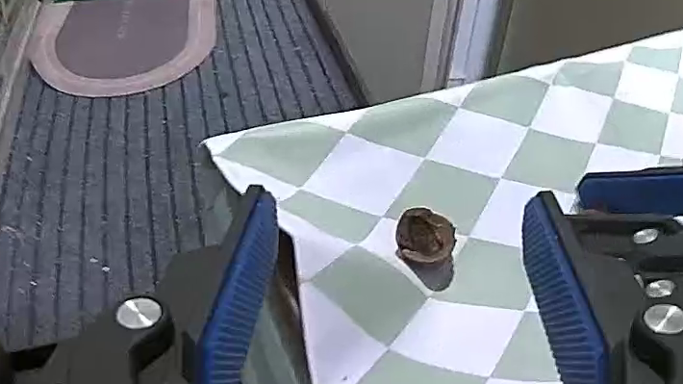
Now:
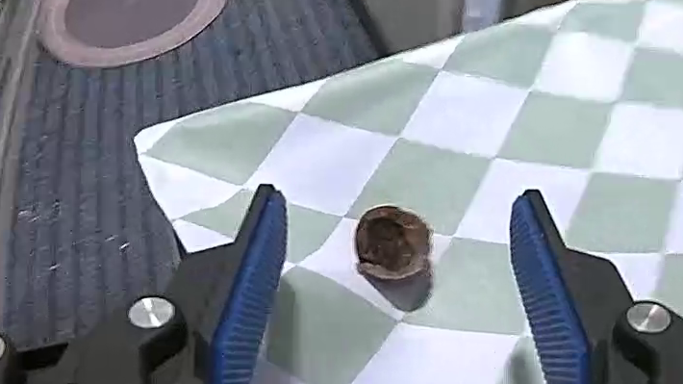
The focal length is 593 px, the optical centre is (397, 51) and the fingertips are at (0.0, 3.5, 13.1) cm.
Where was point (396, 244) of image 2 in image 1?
[428, 238]
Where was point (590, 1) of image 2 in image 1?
[576, 61]
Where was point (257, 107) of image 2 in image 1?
[309, 125]
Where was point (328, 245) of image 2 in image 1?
[371, 238]
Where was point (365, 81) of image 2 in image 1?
[397, 112]
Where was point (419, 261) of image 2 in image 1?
[446, 251]
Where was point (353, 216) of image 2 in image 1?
[392, 214]
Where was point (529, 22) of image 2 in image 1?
[526, 76]
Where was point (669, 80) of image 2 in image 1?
[639, 129]
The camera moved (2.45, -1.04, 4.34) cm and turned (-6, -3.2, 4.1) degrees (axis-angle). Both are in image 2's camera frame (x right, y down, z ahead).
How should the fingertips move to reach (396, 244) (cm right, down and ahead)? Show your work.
Same point in image 1: (428, 238)
Lens distortion: small
With the camera's turn undone = (428, 238) rotated by (6, 3.2, -4.1) degrees = (471, 169)
Parallax in x = 471 - 396 = 75 px
Pixels from centre = 471 - 397 = 74 px
Depth = (focal length * move right - pixels from centre * move ahead) / parallax = (593 * 2.45 - 74 * 4.34) / 75 = (1452.85 - 321.16) / 75 = 1131.69 / 75 = 15.1 cm
Right of the camera: about 0.0 cm
Down from the camera: about 5.1 cm
Offset = (right, down, depth) - fingertips = (0.0, 5.1, 15.1) - (0.0, 3.5, 13.1) = (0.0, 1.6, 2.0) cm
Between the fingers? no
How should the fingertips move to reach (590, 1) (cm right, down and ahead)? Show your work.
Same point in image 1: (576, 61)
Lens distortion: small
With the camera's turn undone = (576, 61) rotated by (6, 3.2, -4.1) degrees = (612, -16)
Parallax in x = 612 - 590 = 22 px
Pixels from centre = 612 - 397 = 215 px
Depth = (focal length * move right - pixels from centre * move ahead) / parallax = (593 * 2.45 - 215 * 4.34) / 22 = (1452.85 - 933.1) / 22 = 519.75 / 22 = 23.6 cm
Right of the camera: about 7.9 cm
Down from the camera: about -2.1 cm
Offset = (right, down, depth) - fingertips = (7.9, -2.1, 23.6) - (0.0, 3.5, 13.1) = (7.9, -5.6, 10.5) cm
Between the fingers? no
